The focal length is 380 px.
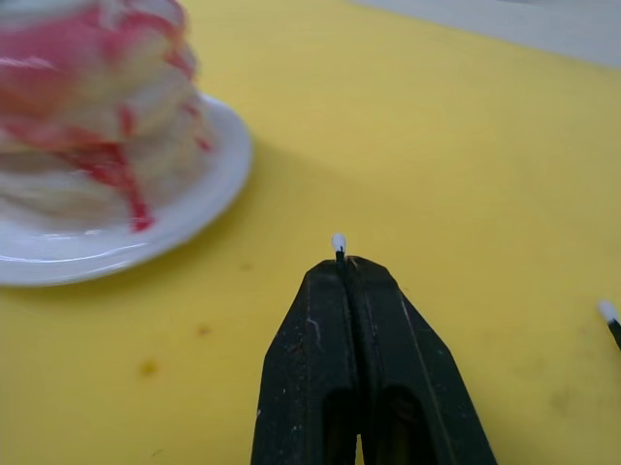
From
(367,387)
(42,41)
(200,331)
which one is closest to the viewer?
(367,387)

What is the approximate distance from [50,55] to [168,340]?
0.282ft

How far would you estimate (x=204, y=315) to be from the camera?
12.4 centimetres

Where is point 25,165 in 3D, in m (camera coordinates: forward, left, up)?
(0.114, 0.087, 0.020)

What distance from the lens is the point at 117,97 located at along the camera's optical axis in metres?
0.108

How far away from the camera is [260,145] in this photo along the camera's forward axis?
188mm

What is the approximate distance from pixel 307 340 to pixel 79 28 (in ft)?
0.334

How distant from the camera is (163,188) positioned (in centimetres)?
13.1

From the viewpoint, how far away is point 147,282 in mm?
133

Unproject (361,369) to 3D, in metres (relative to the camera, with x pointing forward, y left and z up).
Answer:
(0.064, -0.009, -0.023)

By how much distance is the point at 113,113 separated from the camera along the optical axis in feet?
0.358

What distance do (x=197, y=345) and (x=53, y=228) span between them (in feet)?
0.226

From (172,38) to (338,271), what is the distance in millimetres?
90

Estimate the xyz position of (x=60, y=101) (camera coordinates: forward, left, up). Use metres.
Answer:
(0.102, 0.068, 0.036)

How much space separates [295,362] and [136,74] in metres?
0.095

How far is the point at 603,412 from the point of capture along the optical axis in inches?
4.06

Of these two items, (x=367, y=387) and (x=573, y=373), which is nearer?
(x=367, y=387)

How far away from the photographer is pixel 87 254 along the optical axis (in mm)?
128

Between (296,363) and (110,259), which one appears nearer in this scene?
(296,363)

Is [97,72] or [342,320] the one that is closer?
[342,320]

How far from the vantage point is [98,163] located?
117 millimetres

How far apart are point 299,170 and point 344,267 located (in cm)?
9.6

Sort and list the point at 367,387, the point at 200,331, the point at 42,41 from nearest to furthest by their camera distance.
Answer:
the point at 367,387
the point at 42,41
the point at 200,331
